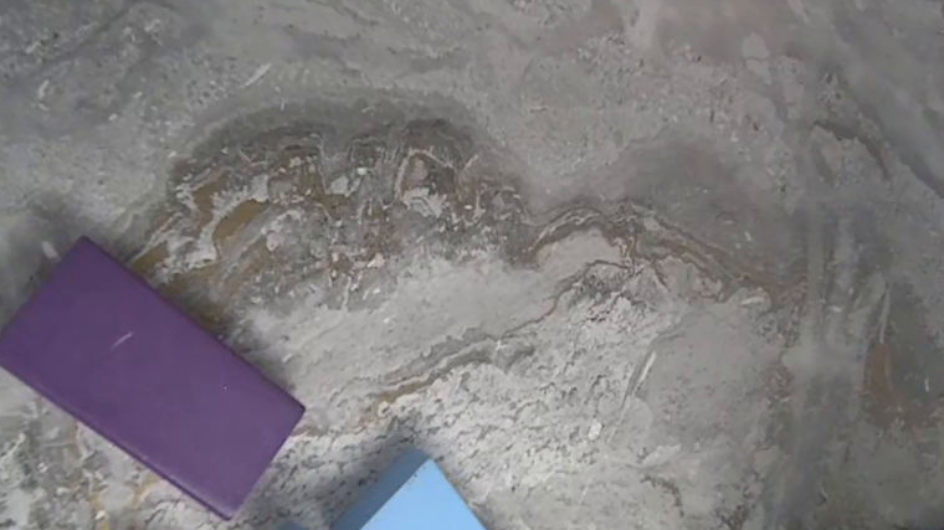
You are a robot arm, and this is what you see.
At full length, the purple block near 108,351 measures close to six centimetres.
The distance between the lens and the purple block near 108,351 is seventeen centimetres.
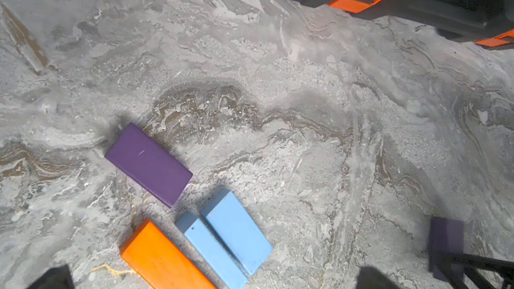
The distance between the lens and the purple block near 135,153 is twenty-one centimetres.
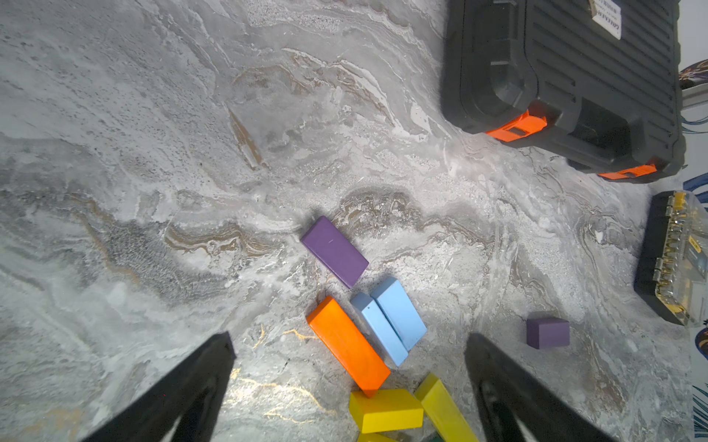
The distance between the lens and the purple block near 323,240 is twenty-one centimetres.
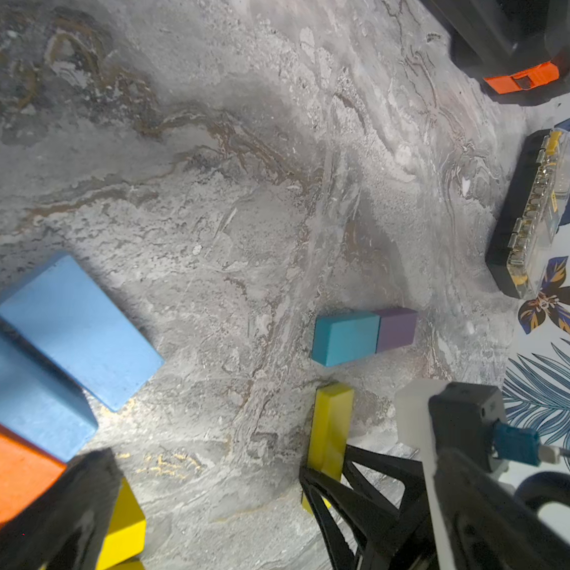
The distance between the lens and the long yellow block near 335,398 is twenty-five centimetres.
